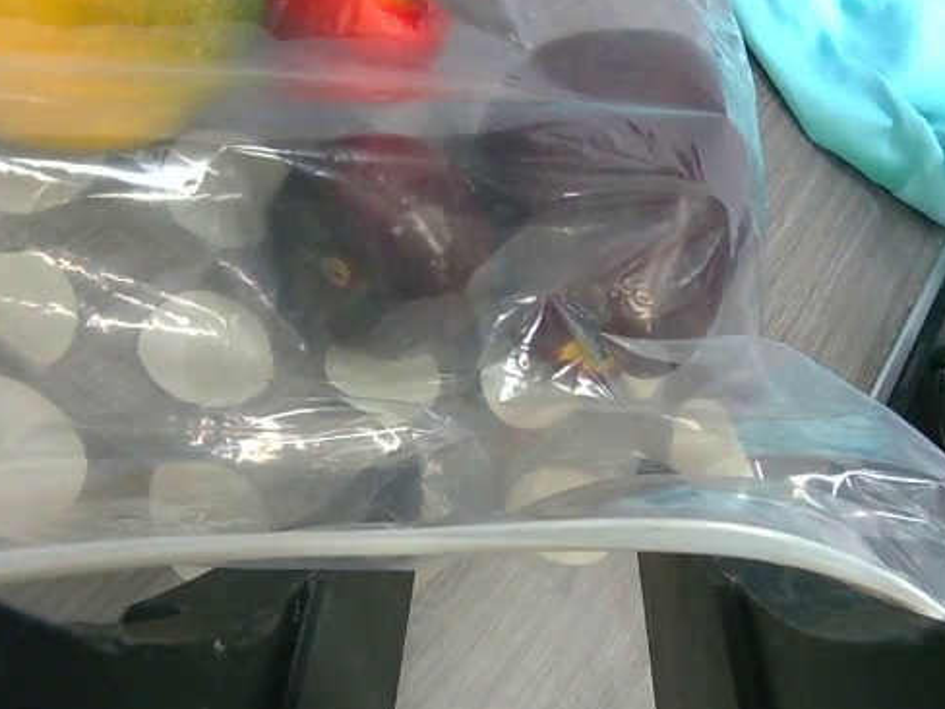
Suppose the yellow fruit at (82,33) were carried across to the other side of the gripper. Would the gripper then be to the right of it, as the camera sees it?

no

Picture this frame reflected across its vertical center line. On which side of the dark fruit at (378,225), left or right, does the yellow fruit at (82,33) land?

right

